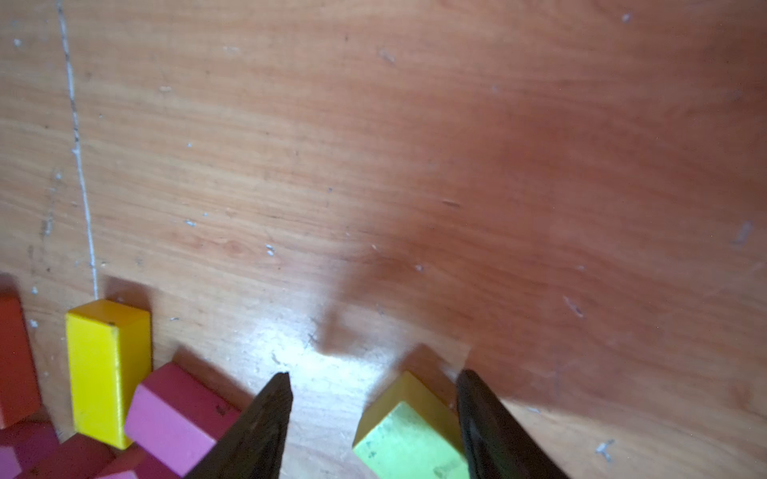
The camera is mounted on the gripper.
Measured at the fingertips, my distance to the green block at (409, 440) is 18 mm.
